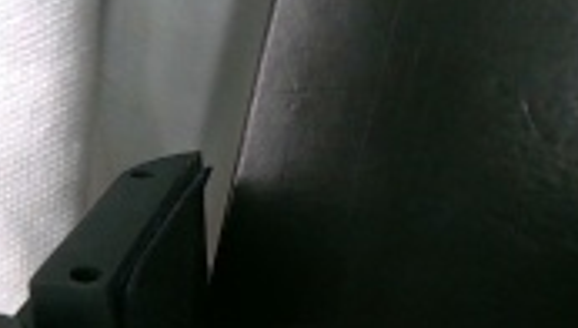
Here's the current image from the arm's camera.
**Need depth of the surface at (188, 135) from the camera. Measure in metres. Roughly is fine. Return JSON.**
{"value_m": 0.15}

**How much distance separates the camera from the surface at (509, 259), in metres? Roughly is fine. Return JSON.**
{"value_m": 0.08}

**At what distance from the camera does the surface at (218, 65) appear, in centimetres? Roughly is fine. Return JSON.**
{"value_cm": 15}

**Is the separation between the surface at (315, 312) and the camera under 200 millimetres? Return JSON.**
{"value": true}

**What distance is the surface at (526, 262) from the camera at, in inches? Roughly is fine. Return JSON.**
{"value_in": 3}

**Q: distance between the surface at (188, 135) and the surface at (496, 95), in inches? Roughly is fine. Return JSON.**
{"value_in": 3}

